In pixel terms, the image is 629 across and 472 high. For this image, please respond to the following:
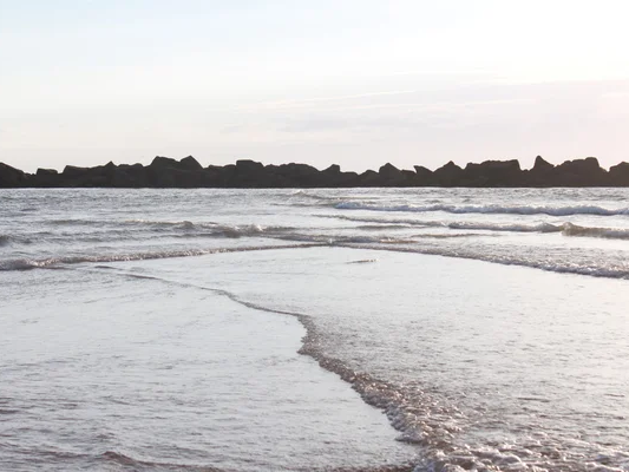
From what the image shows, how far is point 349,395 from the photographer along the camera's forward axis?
5.14 meters

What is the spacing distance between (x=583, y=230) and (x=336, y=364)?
16021 mm

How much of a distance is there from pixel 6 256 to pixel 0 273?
94.5 inches

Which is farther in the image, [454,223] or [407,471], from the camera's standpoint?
[454,223]

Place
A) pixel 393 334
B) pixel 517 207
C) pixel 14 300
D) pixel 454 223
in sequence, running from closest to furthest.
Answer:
1. pixel 393 334
2. pixel 14 300
3. pixel 454 223
4. pixel 517 207

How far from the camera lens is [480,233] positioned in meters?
21.8

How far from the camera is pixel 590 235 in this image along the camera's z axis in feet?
65.1

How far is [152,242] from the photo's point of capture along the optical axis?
64.0ft

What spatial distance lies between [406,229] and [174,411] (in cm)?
1955

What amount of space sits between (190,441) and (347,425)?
2.85ft

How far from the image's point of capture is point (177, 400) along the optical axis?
500 centimetres

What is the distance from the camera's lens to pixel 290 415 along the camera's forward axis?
15.3 ft

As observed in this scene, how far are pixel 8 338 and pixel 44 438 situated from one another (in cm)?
312

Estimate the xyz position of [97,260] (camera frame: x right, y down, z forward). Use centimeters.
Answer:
(-404, 45, 1532)

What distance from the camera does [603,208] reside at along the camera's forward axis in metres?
31.4

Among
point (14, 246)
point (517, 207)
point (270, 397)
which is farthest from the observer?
point (517, 207)

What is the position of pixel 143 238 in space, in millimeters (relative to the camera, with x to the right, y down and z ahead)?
(-4271, 74, 20537)

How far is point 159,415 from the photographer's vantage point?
466 cm

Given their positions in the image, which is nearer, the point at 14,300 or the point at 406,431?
the point at 406,431

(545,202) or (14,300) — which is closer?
(14,300)

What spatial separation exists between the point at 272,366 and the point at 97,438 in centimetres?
188

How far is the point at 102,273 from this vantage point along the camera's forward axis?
12.9m

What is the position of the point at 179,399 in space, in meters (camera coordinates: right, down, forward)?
(-0.82, 1.00, 5.03)
